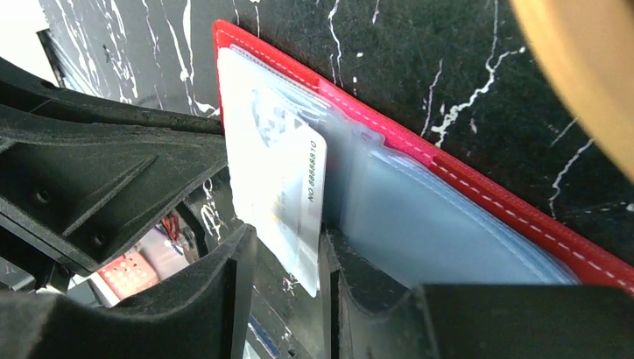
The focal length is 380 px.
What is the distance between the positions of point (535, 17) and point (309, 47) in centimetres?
9.5

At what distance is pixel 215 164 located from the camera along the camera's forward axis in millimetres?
167

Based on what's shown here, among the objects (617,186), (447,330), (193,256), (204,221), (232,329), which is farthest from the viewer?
(193,256)

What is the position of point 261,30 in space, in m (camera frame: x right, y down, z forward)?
(-0.020, -0.052, 0.133)

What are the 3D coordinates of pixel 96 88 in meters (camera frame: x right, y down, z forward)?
(-0.234, -0.096, 0.396)

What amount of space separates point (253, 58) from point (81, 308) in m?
0.114

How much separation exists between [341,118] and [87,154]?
10.1 centimetres

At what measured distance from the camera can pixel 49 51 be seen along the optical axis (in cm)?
52.1

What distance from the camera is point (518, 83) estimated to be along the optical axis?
7.7 cm

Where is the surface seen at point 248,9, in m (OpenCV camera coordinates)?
(-0.024, -0.060, 0.134)

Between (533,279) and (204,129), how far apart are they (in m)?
0.138

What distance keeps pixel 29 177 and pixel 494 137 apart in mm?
160

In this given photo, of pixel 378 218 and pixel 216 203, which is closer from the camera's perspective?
pixel 378 218

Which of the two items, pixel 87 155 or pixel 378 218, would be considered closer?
pixel 378 218

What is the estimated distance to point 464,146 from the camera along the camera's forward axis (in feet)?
0.303

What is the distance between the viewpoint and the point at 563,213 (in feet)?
0.266

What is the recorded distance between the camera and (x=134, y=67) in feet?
0.868

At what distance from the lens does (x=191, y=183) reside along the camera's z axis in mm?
167

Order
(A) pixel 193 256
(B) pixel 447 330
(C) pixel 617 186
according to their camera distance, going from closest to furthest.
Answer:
(B) pixel 447 330 < (C) pixel 617 186 < (A) pixel 193 256

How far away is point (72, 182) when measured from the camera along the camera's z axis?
0.147 m

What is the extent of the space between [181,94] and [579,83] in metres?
0.215

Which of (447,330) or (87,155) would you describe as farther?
(87,155)

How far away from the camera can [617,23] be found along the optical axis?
3.4cm
